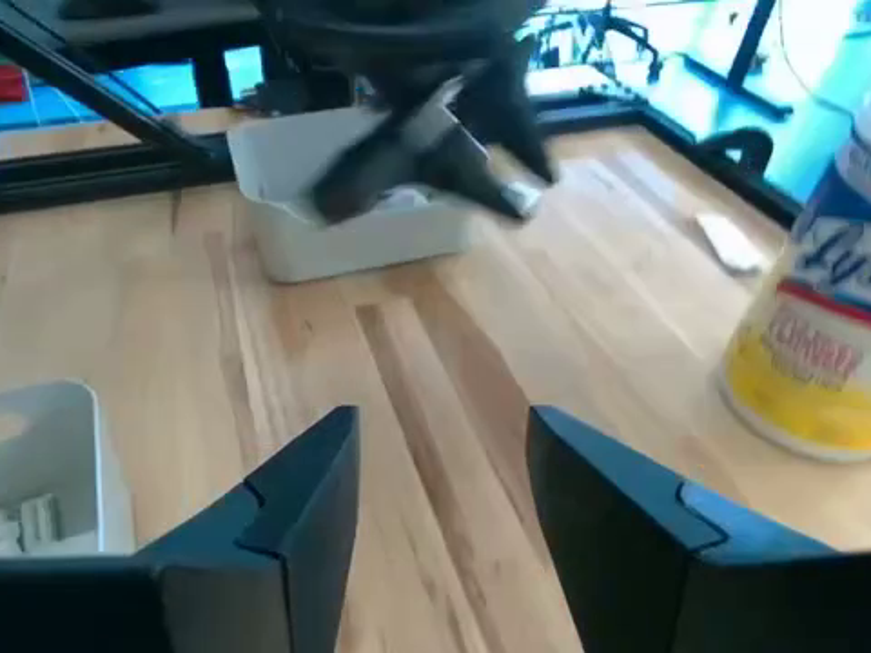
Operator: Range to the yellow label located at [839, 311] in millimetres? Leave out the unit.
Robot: 297
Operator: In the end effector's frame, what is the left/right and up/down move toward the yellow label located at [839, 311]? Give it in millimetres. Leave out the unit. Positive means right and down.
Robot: [216, 41]
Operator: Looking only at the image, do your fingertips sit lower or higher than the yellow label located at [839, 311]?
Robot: lower
